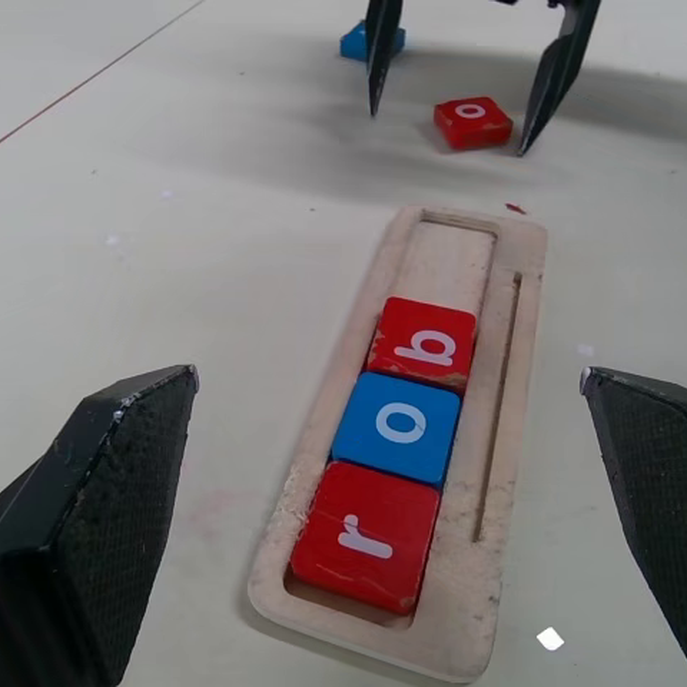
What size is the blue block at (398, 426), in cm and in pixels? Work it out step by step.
Physical size ~ 3.1 cm
Endpoints: (346, 412), (452, 442)
Apparent size = sqrt((452 - 346)**2 + (442 - 412)**2) = 110 px
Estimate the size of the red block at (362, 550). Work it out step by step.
Physical size ~ 3.1 cm
Endpoints: (348, 595), (388, 476)
Apparent size = sqrt((388 - 348)**2 + (595 - 476)**2) = 126 px
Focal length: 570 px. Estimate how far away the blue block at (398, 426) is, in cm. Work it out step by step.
Distance from the camera = focal length * physical size / apparent size = 570 * 3.1 / 110 = 16.1 cm
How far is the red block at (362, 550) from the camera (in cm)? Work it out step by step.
Distance from the camera = focal length * physical size / apparent size = 570 * 3.1 / 126 = 14.0 cm
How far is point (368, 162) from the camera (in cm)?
25.8
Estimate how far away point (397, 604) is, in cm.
12.8
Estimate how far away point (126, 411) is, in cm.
7.5
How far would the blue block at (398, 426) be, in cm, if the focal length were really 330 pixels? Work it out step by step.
Distance from the camera = focal length * physical size / apparent size = 330 * 3.1 / 110 = 9.3 cm
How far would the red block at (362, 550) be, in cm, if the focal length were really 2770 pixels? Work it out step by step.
Distance from the camera = focal length * physical size / apparent size = 2770 * 3.1 / 126 = 68.2 cm
